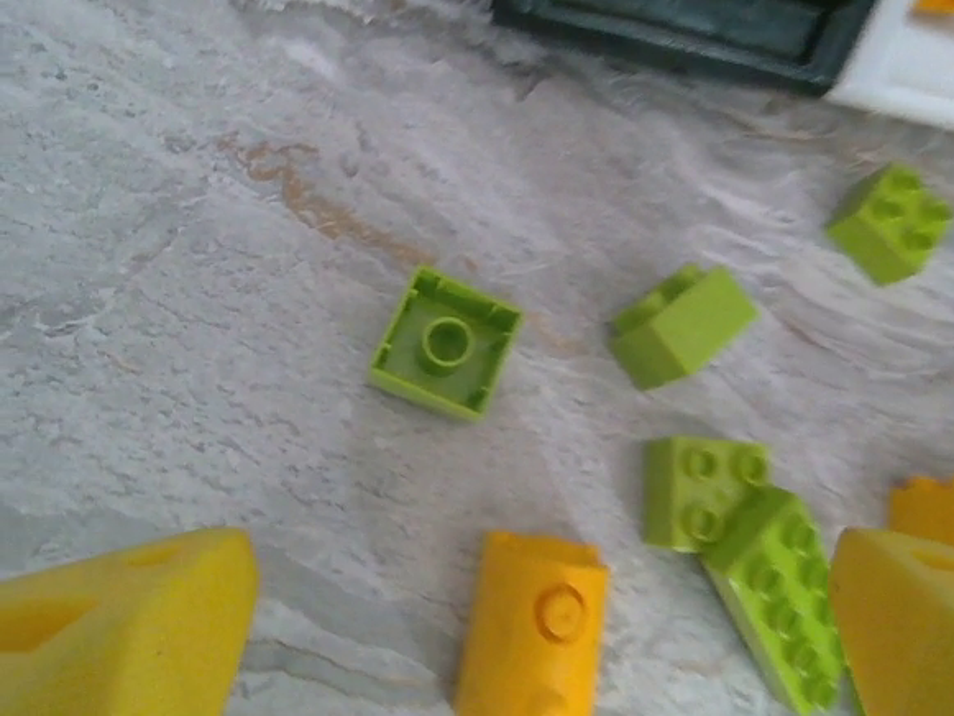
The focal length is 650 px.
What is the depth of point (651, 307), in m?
0.18
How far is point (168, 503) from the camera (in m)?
0.16
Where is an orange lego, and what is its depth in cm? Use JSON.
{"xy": [534, 618], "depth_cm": 15.3}
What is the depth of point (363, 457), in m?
0.18
